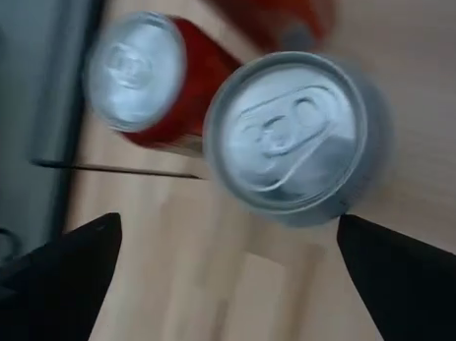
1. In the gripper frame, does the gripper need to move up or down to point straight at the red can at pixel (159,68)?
up
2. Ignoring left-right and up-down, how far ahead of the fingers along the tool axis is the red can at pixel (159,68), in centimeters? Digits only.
2.8
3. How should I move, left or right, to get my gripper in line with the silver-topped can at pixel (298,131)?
right
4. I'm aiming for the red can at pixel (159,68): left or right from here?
left
